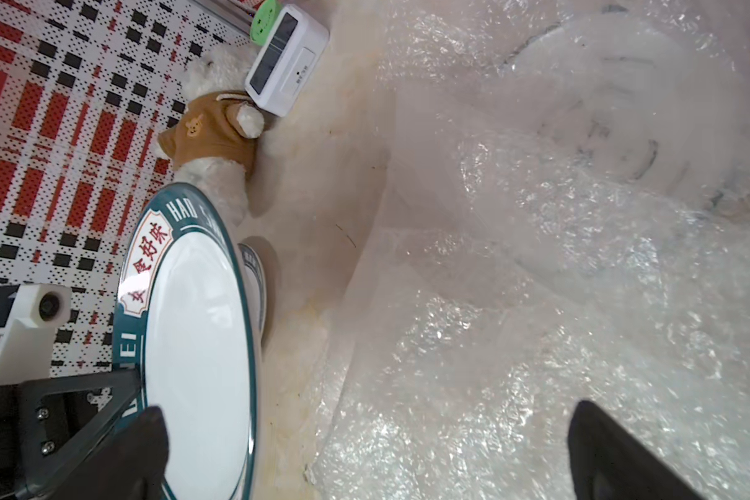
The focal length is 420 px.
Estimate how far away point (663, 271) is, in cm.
24.2
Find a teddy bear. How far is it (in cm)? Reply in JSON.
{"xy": [209, 147], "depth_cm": 60.3}
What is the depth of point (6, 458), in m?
0.27
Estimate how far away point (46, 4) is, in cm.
63.9
